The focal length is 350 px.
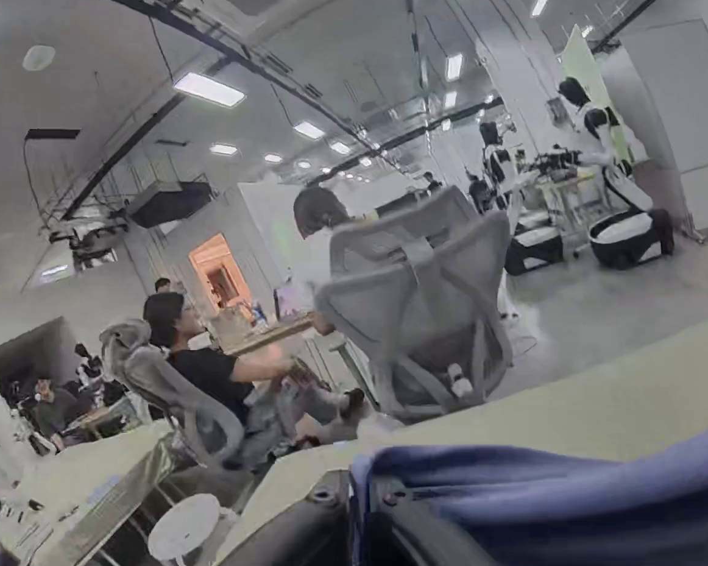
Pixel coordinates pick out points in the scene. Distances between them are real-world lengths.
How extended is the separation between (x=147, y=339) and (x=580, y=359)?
78.90 inches

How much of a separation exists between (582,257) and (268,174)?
6551 mm

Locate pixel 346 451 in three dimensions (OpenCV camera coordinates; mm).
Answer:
(-20, 464, 885)

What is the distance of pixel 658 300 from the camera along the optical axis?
1.59m

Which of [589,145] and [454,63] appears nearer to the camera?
[589,145]

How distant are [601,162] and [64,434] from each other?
488.2cm

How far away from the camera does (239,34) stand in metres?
2.63

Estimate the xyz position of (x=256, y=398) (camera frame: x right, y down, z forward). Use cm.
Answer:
(-39.5, 45.8, 130.1)

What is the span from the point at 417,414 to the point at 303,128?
712.8cm

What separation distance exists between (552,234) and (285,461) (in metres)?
3.18

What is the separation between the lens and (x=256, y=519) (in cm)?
72.6

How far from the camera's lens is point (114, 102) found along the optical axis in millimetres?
4272

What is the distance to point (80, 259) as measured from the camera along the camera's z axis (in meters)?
5.62

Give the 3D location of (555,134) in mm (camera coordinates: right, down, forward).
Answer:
(3022, -2348, 4449)

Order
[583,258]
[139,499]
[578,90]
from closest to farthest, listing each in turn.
1. [139,499]
2. [578,90]
3. [583,258]

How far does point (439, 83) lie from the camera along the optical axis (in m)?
6.45

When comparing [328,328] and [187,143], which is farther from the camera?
[187,143]

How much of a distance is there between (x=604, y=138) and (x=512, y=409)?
2.36m

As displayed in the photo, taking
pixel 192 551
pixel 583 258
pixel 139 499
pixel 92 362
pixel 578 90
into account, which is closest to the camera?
pixel 192 551

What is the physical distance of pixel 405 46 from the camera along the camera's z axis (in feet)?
19.63

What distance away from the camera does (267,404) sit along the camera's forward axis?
1.30 metres

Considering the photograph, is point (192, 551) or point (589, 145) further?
point (589, 145)

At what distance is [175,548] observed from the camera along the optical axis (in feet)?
2.41
